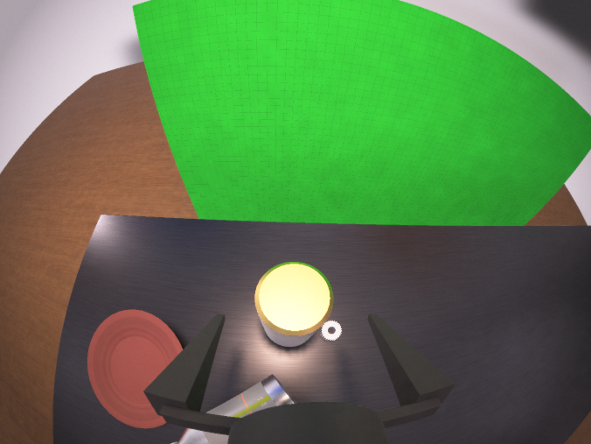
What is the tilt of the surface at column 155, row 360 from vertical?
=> Approximately 90°.
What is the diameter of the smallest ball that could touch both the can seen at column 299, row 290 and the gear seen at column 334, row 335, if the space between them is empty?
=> Approximately 0.008 meters.
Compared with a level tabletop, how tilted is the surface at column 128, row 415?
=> Approximately 21°.
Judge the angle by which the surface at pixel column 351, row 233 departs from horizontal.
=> Approximately 0°.
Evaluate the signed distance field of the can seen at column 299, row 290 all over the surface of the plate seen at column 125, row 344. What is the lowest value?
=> Approximately 0.105 meters.
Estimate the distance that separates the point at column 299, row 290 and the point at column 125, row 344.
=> Approximately 0.265 meters.
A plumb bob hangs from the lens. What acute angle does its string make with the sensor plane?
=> Approximately 56°.
